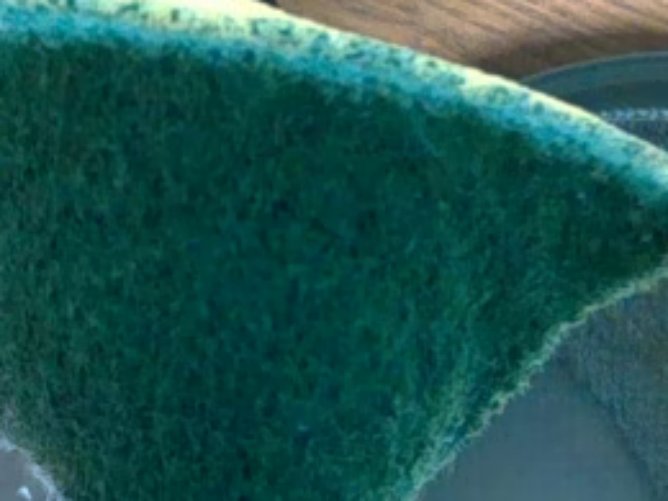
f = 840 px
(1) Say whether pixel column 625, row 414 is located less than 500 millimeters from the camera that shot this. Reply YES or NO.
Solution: YES.
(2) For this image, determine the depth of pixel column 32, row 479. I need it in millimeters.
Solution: 250
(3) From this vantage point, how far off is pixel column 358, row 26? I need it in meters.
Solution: 0.279
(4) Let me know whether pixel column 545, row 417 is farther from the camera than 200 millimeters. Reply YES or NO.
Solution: YES.
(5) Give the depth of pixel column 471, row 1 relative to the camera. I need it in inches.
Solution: 11.4
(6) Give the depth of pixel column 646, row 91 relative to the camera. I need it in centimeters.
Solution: 29.8
